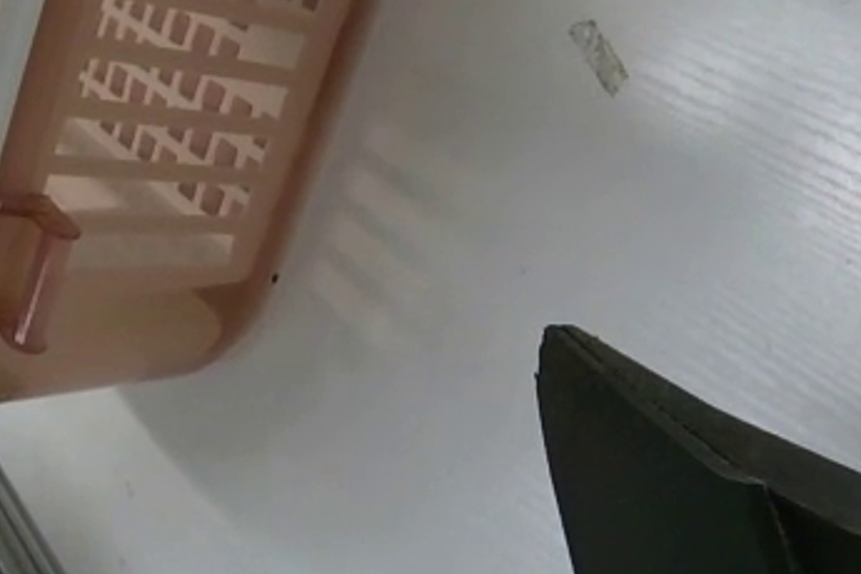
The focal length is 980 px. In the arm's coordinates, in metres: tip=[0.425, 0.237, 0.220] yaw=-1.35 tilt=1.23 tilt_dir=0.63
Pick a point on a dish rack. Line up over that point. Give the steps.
Dish rack: pixel (46, 143)
Where the gripper would land: (791, 366)
Offset right in the picture ≈ -0.173 m
Offset up in the picture ≈ 0.073 m
Picture right, in the arm's axes = (cos(yaw), sin(yaw)) = (cos(-1.35), sin(-1.35)) = (0.219, -0.976)
Picture up, in the arm's axes = (-sin(yaw), cos(yaw)) = (0.976, 0.219)
Move = offset right × picture right + offset up × picture up = -0.173 × (0.219, -0.976) + 0.073 × (0.976, 0.219) = (0.033, 0.185) m
New position = tip + move = (0.425, 0.237) + (0.033, 0.185) = (0.458, 0.422) m
Distance to move = √(0.033² + 0.185²) = 0.188 m
Lined up to begin with (within 0.02 m)? 0.188 ≥ 0.02, so no
